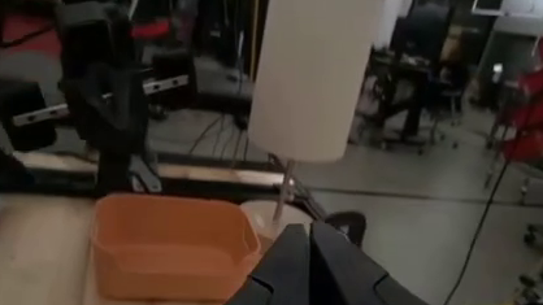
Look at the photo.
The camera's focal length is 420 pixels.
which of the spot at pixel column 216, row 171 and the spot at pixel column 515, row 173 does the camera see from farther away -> the spot at pixel column 515, row 173
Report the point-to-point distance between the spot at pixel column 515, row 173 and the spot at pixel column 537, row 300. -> 7.8 feet
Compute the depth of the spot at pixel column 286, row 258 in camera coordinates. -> 0.3 feet
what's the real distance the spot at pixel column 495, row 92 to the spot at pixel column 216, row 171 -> 16.0 feet
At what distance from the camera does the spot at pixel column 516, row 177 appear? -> 13.6 feet
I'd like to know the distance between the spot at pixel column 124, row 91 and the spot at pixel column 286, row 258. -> 1.1 feet
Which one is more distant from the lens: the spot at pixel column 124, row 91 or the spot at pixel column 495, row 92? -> the spot at pixel column 495, row 92
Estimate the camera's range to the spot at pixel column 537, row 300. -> 6.7 feet
